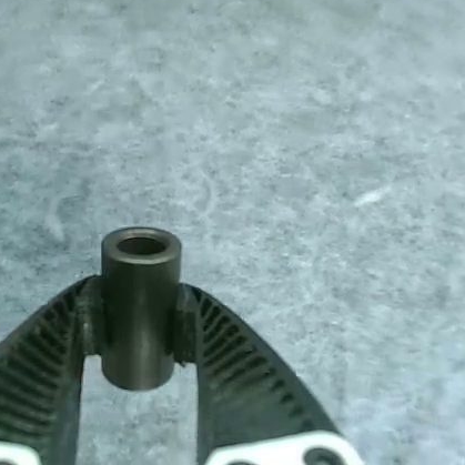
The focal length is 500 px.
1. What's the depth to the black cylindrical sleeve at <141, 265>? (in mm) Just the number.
108
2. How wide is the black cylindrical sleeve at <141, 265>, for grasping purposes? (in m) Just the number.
0.016
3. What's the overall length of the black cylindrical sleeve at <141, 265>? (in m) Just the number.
0.038
